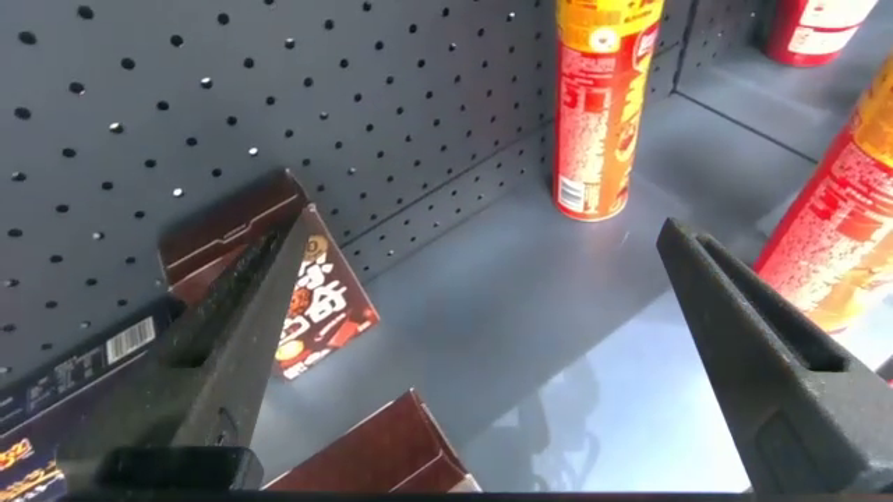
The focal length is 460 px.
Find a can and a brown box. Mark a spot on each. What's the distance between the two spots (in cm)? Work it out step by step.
Can: at (606, 27), depth ~ 27.2 cm
Brown box: at (392, 455), depth ~ 16.8 cm
Gap across the image ~ 23.7 cm
Depth gap = 27.2 - 16.8 = 10.4 cm
Straight-line distance = sqrt(gap across the image**2 + depth gap**2) = sqrt(23.7**2 + 10.4**2) = 25.9 cm
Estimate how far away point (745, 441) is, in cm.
8.5
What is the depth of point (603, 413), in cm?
30.9
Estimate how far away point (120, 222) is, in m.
0.264
